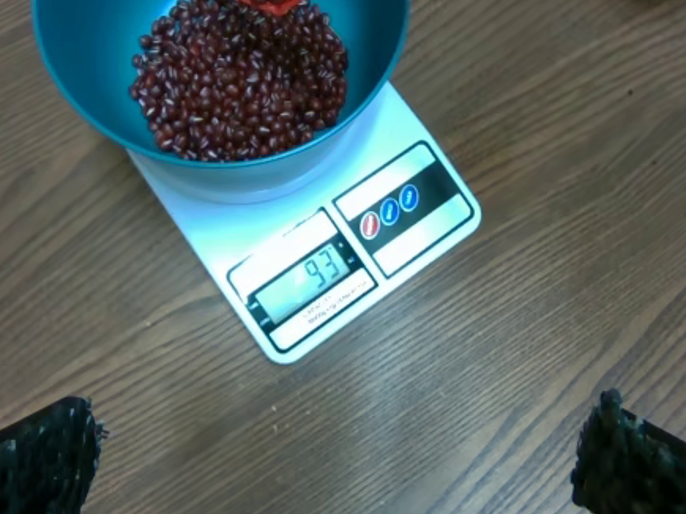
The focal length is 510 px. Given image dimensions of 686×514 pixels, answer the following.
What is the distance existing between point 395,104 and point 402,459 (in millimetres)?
209

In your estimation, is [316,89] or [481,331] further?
[481,331]

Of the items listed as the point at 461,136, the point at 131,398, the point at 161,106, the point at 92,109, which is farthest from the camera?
the point at 461,136

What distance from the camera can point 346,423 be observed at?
0.297m

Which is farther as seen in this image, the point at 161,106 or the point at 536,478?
the point at 536,478

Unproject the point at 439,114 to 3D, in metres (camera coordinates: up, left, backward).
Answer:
(0.094, -0.063, -0.334)

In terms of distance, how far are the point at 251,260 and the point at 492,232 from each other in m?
0.150

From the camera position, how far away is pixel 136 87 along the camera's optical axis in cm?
27.6

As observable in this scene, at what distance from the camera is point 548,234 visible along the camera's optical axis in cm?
32.3

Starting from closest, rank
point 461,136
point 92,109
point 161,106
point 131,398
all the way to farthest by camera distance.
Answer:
point 92,109 < point 161,106 < point 131,398 < point 461,136

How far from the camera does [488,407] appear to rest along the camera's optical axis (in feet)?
0.994

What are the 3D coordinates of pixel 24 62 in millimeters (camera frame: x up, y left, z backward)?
(126, 206, -327)

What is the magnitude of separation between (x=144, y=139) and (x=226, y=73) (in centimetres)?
5.6

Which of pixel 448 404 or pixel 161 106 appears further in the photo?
pixel 448 404

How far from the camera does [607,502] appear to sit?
9.1cm

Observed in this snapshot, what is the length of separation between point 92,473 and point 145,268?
0.735 feet

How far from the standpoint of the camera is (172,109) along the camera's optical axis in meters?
0.266

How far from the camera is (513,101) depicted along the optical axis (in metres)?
0.338

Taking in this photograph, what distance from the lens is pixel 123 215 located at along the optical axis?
313 millimetres

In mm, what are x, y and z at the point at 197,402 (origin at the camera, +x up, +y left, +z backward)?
(-84, 83, -296)

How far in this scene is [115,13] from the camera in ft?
0.887

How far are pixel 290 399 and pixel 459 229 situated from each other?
0.141 metres

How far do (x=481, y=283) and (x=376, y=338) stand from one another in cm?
7.4
